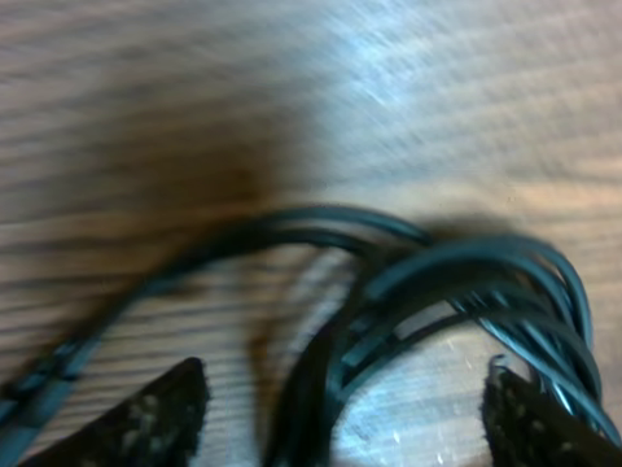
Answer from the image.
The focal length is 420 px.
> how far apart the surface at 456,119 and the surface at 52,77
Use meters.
0.101
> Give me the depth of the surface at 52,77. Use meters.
0.104
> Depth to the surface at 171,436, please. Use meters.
0.082
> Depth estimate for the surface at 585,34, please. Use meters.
0.110
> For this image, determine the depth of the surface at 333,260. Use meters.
0.120
